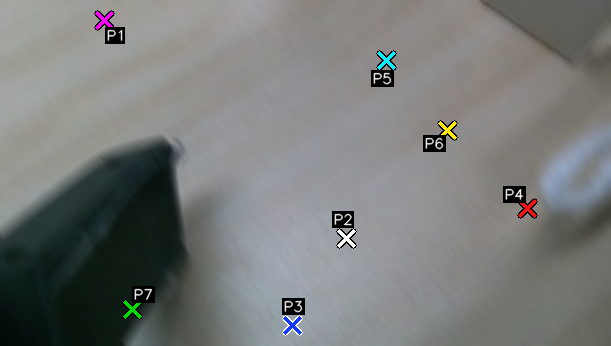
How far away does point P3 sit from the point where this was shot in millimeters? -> roughly 98 mm
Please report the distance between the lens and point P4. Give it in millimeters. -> roughly 101 mm
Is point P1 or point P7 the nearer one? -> point P7
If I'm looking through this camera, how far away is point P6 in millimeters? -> roughly 109 mm
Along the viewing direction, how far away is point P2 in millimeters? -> roughly 103 mm
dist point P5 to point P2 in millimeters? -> roughly 44 mm
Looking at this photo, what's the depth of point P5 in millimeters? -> roughly 118 mm
